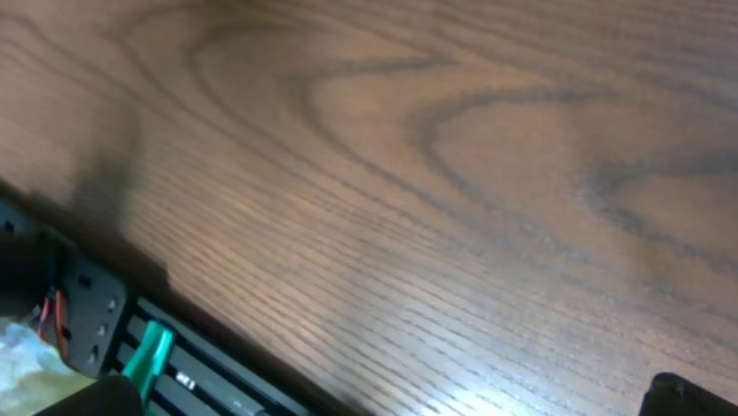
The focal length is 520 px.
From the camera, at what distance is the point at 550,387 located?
0.240 m

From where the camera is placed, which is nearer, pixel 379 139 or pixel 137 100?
pixel 379 139

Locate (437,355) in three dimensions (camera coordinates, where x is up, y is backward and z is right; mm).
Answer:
(-77, -269, 36)

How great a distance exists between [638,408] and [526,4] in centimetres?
20.8

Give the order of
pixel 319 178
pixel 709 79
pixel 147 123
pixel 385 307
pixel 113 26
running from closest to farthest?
pixel 709 79
pixel 385 307
pixel 319 178
pixel 147 123
pixel 113 26

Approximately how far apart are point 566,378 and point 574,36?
0.169 meters

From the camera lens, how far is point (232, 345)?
334 millimetres

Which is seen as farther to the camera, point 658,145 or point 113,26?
point 113,26

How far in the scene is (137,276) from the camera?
0.386 meters

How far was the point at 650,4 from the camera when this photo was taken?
250mm

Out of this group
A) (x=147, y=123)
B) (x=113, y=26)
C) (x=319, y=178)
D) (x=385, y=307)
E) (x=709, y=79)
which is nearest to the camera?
(x=709, y=79)

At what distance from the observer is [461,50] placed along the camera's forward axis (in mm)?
293

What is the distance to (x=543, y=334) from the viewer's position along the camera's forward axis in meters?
0.246

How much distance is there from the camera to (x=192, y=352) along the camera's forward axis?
32.9cm

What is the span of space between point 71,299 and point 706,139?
0.401 metres

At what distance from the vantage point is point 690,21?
0.240 m

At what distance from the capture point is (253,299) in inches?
13.08

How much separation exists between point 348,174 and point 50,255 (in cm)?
23.9

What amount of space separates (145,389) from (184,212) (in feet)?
0.397

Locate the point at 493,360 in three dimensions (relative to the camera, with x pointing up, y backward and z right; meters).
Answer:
(-0.076, -0.255, 0.062)

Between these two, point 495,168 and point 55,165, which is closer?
point 495,168

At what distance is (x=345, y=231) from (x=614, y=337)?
154 mm

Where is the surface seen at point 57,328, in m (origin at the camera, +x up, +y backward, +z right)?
(-0.085, -0.370, -0.220)
